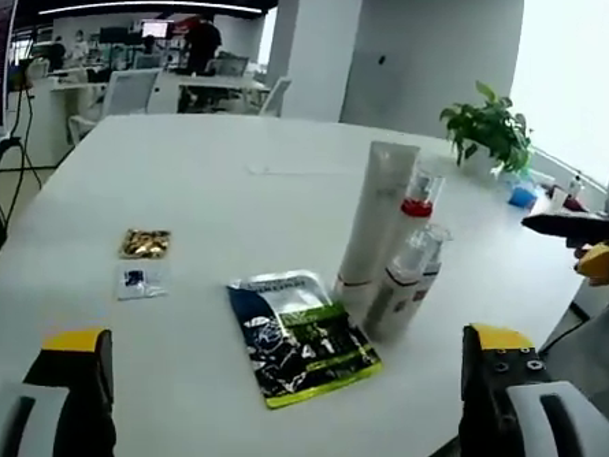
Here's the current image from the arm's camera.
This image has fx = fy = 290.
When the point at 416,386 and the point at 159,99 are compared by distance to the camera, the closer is the point at 416,386.
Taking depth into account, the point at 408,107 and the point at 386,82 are 0.5 metres apart.
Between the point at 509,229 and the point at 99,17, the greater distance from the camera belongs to the point at 99,17.
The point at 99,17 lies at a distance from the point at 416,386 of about 6.6 metres.
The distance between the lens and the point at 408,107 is 3.0 metres.
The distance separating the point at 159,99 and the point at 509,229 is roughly 2.3 metres.
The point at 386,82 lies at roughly 3.2 metres from the camera.
